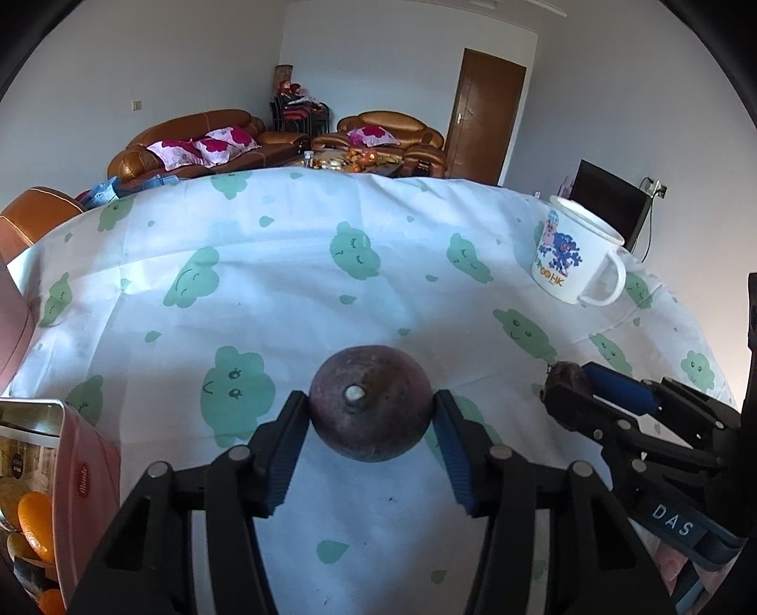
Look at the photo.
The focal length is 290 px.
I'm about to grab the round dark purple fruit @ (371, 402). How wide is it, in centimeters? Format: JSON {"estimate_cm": 4.8}
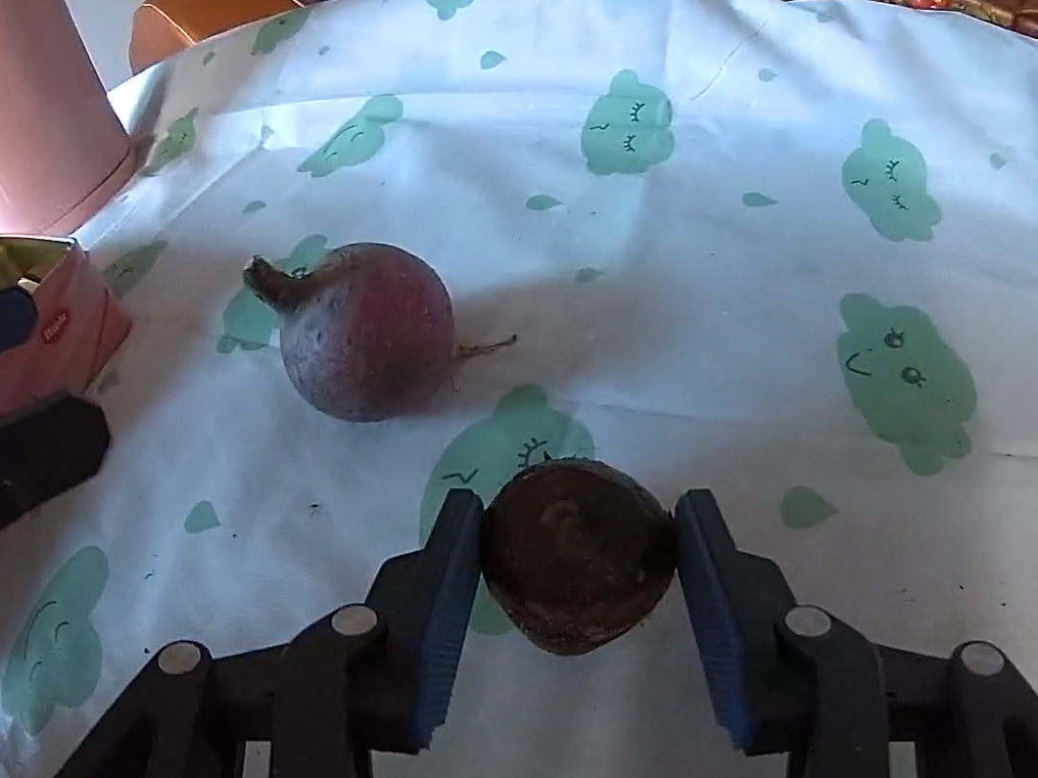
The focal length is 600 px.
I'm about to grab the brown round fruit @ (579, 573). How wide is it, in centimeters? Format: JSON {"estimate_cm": 3.8}
